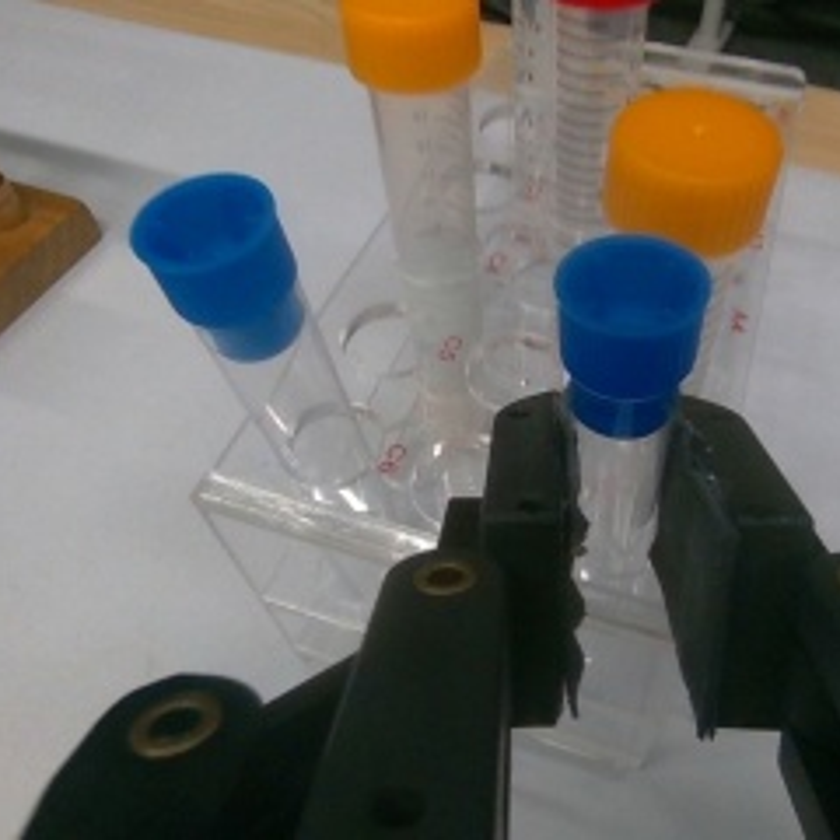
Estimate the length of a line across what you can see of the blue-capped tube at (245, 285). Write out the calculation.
Actual size ~ 4.2 cm
Edge pixels: (175, 183), (370, 465)
Size in the image = sqrt((370 - 175)**2 + (465 - 183)**2) = 343 px
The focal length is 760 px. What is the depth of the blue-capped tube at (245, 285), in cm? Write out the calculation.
Depth = focal length * actual size / size in the image = 760 * 4.2 / 343 = 9.3 cm
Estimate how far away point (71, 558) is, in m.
0.189
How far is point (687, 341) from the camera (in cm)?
6.8
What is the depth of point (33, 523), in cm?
19.4
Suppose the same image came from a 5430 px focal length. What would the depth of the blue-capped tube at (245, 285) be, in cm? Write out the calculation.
Depth = focal length * actual size / size in the image = 5430 * 4.2 / 343 = 66.5 cm
